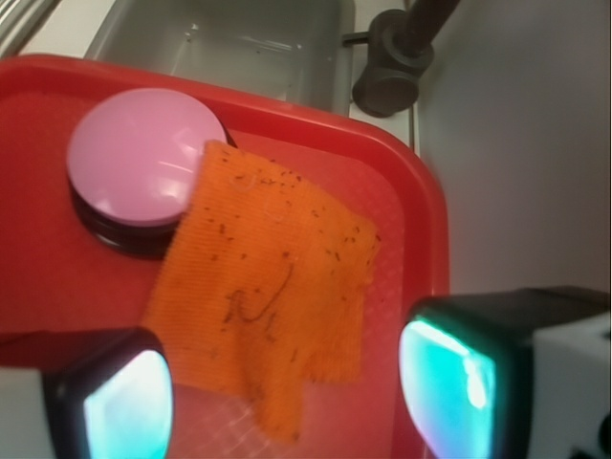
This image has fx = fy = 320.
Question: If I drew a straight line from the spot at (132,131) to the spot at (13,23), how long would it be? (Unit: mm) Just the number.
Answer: 182

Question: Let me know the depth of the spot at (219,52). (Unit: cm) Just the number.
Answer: 29

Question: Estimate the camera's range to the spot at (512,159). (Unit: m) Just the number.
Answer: 0.15

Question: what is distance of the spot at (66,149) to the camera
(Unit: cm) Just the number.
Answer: 17

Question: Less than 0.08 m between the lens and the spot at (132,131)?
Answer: No.

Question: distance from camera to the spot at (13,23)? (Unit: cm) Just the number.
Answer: 20

